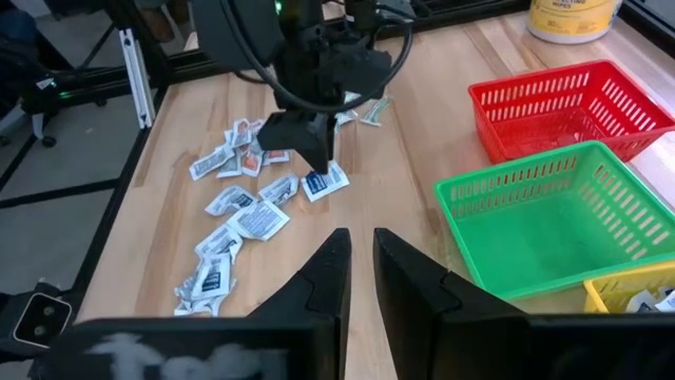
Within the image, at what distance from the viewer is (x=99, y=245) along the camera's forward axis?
1.329ft

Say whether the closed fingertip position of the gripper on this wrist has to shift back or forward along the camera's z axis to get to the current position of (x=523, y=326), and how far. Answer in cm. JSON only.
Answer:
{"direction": "back", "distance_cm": 6.8}

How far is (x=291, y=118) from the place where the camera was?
28.6 centimetres

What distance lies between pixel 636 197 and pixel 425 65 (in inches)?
12.61

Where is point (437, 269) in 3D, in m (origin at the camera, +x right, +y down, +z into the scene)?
(0.023, 0.019, 0.079)

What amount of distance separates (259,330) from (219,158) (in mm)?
447

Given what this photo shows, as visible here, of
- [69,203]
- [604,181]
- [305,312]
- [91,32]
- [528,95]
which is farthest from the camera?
[91,32]

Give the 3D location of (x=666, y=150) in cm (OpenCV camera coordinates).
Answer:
(33.9, -3.9, 34.8)

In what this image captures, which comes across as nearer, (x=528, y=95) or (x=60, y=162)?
(x=528, y=95)

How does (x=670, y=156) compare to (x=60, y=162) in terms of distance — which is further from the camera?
(x=60, y=162)

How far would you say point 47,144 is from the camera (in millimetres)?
2142

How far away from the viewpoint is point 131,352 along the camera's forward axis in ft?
0.12

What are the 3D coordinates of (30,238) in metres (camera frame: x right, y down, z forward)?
(-1.492, 0.242, 1.656)

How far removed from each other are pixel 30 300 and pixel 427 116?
1.521 feet

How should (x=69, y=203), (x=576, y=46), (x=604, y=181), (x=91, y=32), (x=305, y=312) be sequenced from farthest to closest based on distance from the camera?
1. (x=91, y=32)
2. (x=69, y=203)
3. (x=576, y=46)
4. (x=604, y=181)
5. (x=305, y=312)

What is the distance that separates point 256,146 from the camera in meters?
0.45

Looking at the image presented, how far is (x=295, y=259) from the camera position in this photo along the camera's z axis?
0.35 metres

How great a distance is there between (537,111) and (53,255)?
1.96 meters

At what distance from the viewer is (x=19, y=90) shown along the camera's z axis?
598 mm

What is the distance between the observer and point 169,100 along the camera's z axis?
1.878 feet

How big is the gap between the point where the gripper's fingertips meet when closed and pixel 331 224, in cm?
25.7

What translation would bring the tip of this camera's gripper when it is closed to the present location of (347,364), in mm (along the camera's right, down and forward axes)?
(-1, 126, 170)

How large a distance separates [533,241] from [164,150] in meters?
0.48

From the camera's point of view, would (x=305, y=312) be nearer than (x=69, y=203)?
Yes

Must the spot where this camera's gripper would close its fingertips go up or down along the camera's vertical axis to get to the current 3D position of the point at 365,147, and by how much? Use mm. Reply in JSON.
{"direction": "up", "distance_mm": 70}

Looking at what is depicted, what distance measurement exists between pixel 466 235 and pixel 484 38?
0.35 m

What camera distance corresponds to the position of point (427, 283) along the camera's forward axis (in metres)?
0.07
